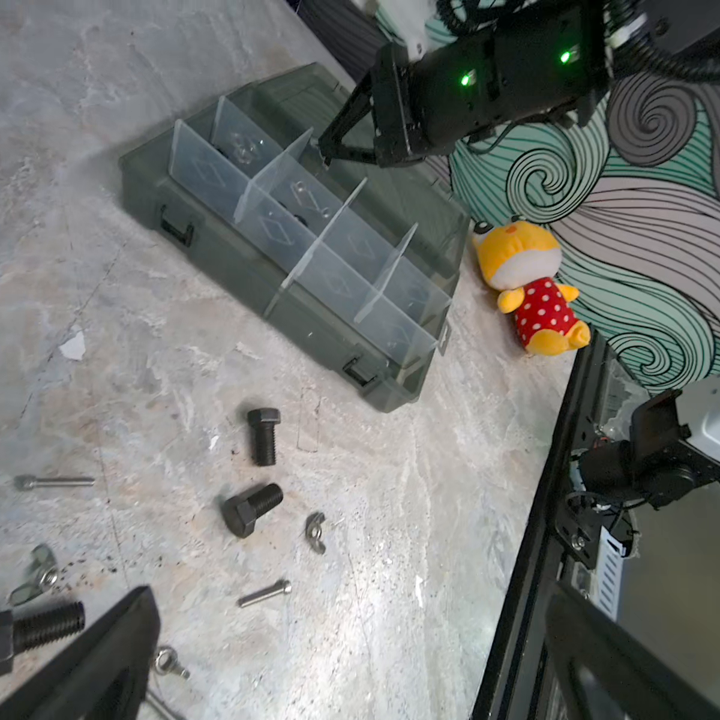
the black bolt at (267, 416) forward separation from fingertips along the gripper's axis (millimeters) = 198
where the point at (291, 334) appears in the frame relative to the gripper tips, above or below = above
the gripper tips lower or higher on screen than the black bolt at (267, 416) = lower
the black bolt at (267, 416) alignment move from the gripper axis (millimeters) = 66 left, 83 down
